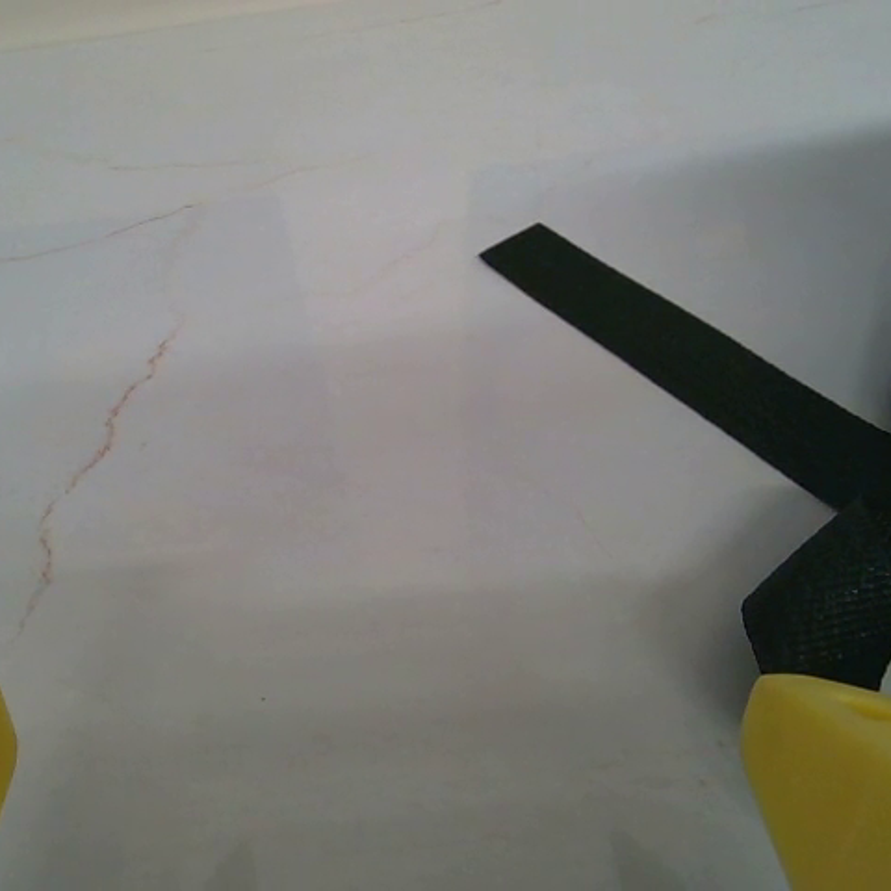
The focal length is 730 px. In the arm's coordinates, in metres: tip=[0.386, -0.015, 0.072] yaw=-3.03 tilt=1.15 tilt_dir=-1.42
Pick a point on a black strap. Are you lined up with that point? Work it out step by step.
Black strap: pixel (697, 362)
Going straight down, the gripper lands at: (406, 813)
Gap right in the image ≈ 0.082 m
Gap up in the image ≈ 0.107 m
Image right, in the arm's axes = (cos(yaw), sin(yaw)) = (cos(-3.03), sin(-3.03)) = (-0.994, -0.111)
Image up, in the arm's axes = (-sin(yaw), cos(yaw)) = (0.111, -0.994)
Move = gap right × image right + gap up × image up = 0.082 × (-0.994, -0.111) + 0.107 × (0.111, -0.994) = (-0.070, -0.115) m
Goal = tip + move = (0.386, -0.015) + (-0.070, -0.115) = (0.316, -0.130) m
Length of the move = √((-0.070)² + (-0.115)²) = 0.135 m
Lined up (within 0.02 m)? 0.135 ≥ 0.02, so no
